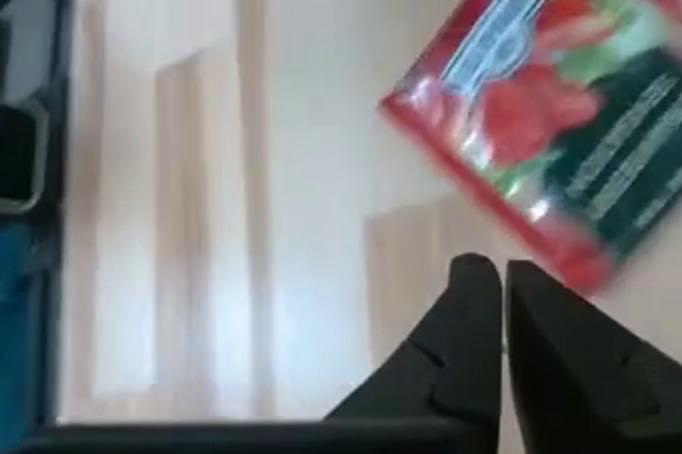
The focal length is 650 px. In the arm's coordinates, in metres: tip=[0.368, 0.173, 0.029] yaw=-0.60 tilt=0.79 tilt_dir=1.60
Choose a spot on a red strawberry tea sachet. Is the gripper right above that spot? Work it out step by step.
Red strawberry tea sachet: at (585, 99)
Where the gripper would land: (579, 294)
Offset right in the image ~ 0.004 m
Offset up in the image ~ 0.044 m
Image right, in the arm's axes = (cos(yaw), sin(yaw)) = (cos(-0.60), sin(-0.60)) = (0.825, -0.565)
Image up, in the arm's axes = (-sin(yaw), cos(yaw)) = (0.565, 0.825)
Move = offset right * image right + offset up * image up = 0.004 * (0.825, -0.565) + 0.044 * (0.565, 0.825) = (0.028, 0.034) m
New position = tip + move = (0.368, 0.173) + (0.028, 0.034) = (0.396, 0.207) m
Distance to move = sqrt(0.028**2 + 0.034**2) = 0.044 m
Lined up (within 0.02 m)? 0.044 >= 0.02, so no
